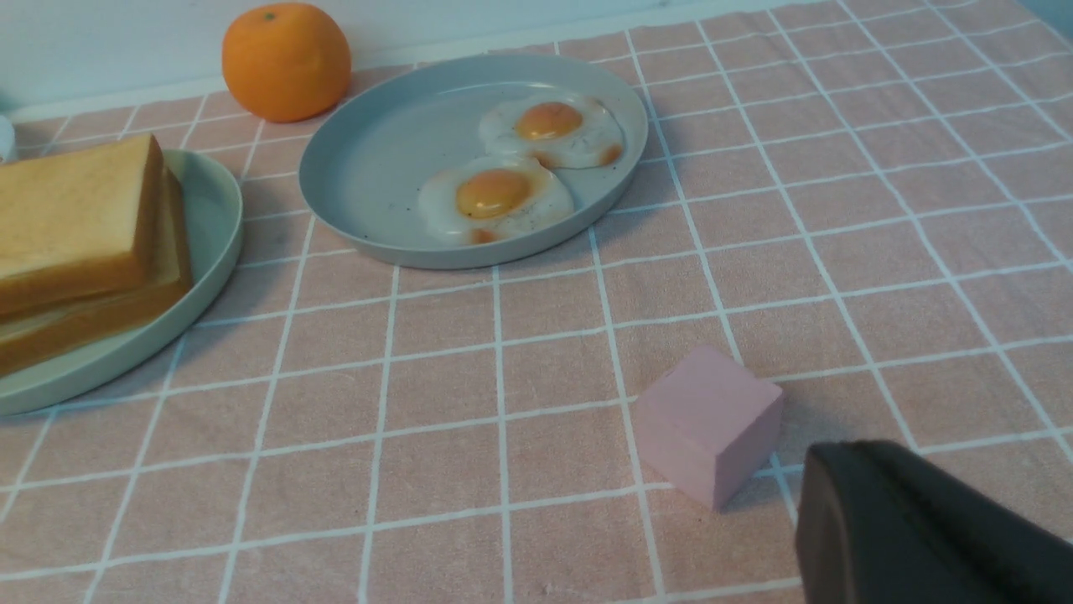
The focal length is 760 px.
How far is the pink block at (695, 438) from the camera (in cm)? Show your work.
Real size ~ 4.7 cm
Opposite edges: (664, 478), (748, 370)
Size in pixels = sqrt((748 - 664)**2 + (478 - 370)**2) = 137 px
Distance = focal length * real size / size in pixels = 760 * 4.7 / 137 = 26.1 cm
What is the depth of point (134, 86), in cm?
55.0
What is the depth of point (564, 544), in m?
0.254
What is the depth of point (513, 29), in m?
0.540
